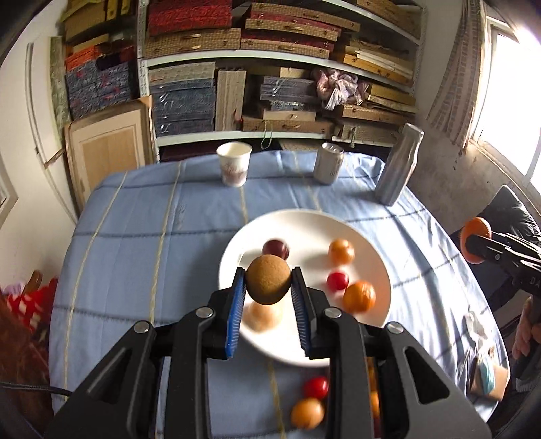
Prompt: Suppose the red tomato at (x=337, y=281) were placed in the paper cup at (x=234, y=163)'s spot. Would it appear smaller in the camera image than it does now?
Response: Yes

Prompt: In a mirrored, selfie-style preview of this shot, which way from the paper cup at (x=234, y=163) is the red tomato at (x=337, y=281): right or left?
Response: Left

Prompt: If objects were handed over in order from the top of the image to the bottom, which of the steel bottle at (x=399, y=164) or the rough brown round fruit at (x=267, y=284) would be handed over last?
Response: The rough brown round fruit

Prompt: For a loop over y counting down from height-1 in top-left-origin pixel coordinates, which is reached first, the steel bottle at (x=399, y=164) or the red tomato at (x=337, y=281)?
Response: The red tomato

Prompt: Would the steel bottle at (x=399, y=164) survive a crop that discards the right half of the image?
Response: No

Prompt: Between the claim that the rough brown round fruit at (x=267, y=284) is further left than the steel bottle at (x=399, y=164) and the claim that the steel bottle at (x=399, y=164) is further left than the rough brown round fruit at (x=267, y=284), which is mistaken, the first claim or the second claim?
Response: The second claim

